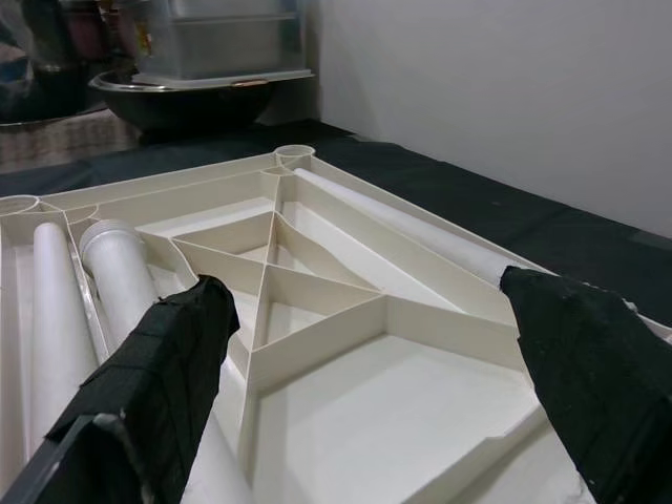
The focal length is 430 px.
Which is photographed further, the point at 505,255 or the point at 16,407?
the point at 505,255

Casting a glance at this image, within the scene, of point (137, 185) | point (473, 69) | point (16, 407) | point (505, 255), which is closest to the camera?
point (16, 407)

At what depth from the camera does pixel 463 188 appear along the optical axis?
0.558 metres

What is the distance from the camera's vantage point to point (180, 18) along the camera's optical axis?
0.656 m

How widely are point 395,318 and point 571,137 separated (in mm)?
371

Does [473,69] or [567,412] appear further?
[473,69]

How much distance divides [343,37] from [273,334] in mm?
622

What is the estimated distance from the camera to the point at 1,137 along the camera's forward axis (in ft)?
2.805

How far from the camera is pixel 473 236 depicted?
352 mm

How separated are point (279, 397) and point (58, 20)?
1.010m

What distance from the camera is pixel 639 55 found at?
17.47 inches

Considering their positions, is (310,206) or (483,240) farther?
(310,206)

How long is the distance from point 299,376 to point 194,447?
0.188 meters

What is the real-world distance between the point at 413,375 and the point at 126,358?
0.755ft

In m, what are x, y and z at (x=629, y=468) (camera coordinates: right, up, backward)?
(0.044, -0.033, -0.066)

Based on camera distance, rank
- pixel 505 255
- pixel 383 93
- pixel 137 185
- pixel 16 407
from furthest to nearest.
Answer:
pixel 383 93
pixel 137 185
pixel 505 255
pixel 16 407

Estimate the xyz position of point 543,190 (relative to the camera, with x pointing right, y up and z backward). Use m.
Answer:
(0.263, 0.078, -0.561)

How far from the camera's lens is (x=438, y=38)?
610mm

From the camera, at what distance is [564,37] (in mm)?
490

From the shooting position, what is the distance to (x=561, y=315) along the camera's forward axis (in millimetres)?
81

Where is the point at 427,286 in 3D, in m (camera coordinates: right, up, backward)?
(0.072, -0.029, -0.358)

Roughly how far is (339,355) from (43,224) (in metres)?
0.311

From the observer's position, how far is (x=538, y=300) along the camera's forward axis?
3.49 inches
